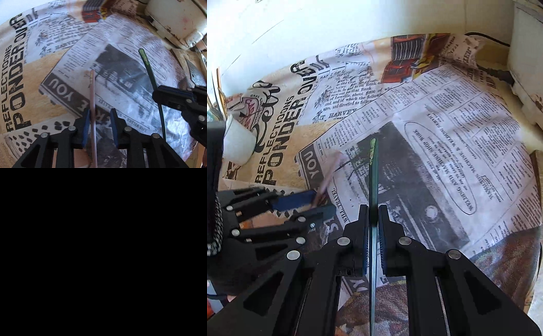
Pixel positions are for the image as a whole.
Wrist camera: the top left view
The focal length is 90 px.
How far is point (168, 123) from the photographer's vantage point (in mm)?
143

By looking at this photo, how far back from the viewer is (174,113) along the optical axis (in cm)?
15.5

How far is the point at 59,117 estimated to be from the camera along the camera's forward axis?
0.375 feet

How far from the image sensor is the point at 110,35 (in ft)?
0.615

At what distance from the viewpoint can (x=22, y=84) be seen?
11.6cm

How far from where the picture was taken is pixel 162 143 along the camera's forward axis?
0.054 m

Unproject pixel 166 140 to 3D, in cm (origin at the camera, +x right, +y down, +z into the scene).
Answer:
(13.3, 11.5, 13.0)

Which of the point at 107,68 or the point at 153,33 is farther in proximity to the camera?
the point at 153,33

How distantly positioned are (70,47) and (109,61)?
3.03 inches

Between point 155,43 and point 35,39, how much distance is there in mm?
304

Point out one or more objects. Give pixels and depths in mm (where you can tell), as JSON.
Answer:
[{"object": "thin pink stick", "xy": [93, 96], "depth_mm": 130}, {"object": "appliance", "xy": [180, 13]}]

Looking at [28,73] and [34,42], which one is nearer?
[28,73]

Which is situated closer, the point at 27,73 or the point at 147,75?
the point at 27,73

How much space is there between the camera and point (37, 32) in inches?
6.23

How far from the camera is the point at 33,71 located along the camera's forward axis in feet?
0.417

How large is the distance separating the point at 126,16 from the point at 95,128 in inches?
13.08

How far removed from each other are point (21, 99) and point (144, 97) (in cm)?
21.2

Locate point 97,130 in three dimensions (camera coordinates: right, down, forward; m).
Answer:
(-0.008, 0.064, 0.118)
